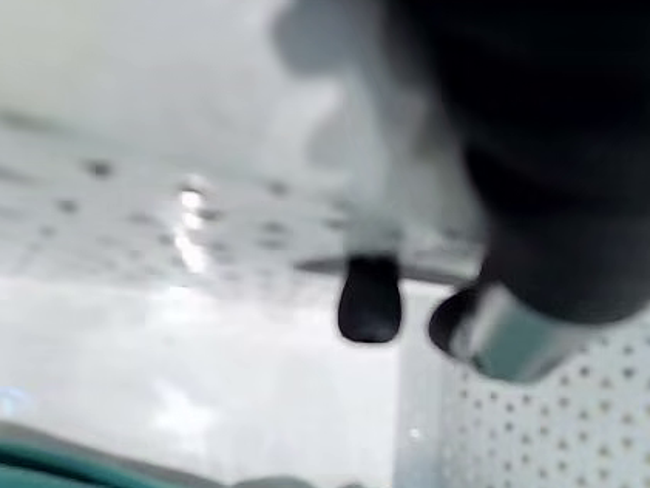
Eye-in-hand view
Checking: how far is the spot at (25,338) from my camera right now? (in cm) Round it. Somewhere near 18 cm.
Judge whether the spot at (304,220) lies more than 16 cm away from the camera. Nope.
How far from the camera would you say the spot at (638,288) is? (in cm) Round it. It's about 6 cm away.
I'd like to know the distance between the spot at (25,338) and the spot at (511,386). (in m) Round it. Roughly 0.22 m.
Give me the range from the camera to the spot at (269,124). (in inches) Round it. I'd say 3 in.
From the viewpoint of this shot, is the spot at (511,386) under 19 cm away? Nope.
